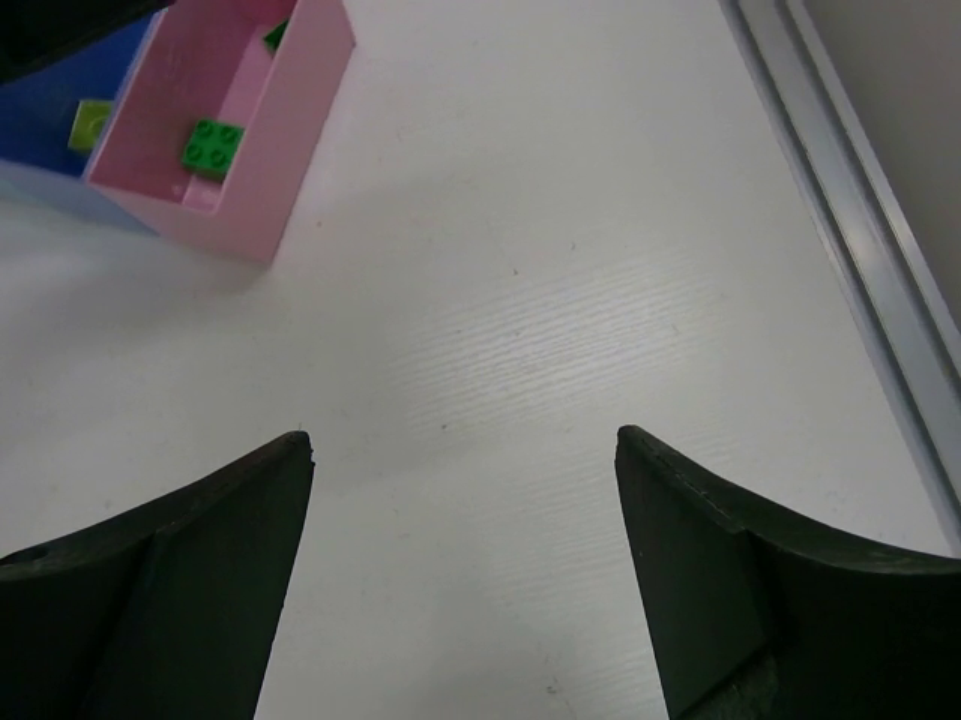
- The pink bin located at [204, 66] — how far ahead of the fingertips along the approach axis, in m? Answer in a sentence.
- The forward offset of the pink bin from the gripper's fingertips along the tool axis is 0.287 metres.
- Would the green brick located at [215, 141] remain out ahead of the end effector after it moves 0.1 metres forward? Answer yes or no.
- yes
- Which way is the green brick located at [215, 141] from the fingertips, left or right, and how far, in m? Answer in a sentence.
- For the fingers to line up with the green brick located at [215, 141], the hand should shift 0.156 metres to the left.
- What lateral correction lines the TCP up with the pink bin, in m? Answer in a sentence.
- The lateral shift required before the jaws line up with the pink bin is 0.162 metres to the left.
